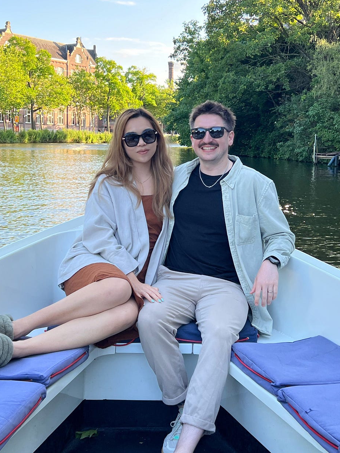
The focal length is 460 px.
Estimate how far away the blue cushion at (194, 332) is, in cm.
193.9
